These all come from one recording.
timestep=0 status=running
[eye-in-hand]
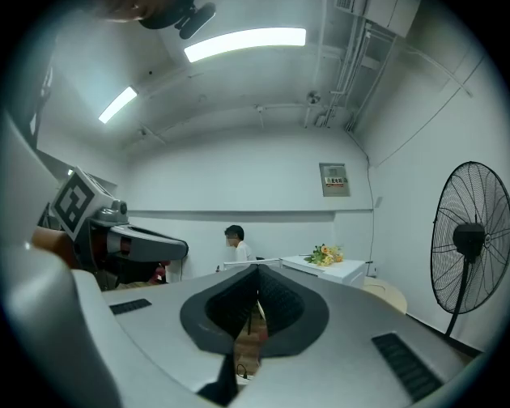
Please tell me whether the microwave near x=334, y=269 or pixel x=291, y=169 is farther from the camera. pixel x=291, y=169
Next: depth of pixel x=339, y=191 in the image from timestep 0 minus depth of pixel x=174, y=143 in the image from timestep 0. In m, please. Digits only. -0.7
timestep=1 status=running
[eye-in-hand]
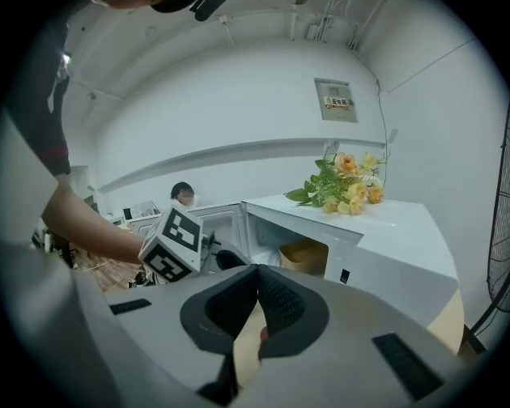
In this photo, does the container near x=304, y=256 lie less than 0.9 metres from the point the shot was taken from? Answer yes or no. Yes.
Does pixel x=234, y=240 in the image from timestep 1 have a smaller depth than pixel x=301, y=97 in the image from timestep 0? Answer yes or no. Yes.
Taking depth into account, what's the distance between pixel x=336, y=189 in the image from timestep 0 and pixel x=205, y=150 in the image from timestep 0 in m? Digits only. 2.3
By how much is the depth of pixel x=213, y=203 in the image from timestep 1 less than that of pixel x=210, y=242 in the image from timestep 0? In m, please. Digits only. 0.4
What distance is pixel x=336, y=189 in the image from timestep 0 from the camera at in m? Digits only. 1.6
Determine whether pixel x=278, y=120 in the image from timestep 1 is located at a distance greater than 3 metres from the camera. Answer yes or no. No.
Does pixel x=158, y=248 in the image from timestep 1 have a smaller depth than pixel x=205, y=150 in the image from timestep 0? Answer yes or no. Yes.
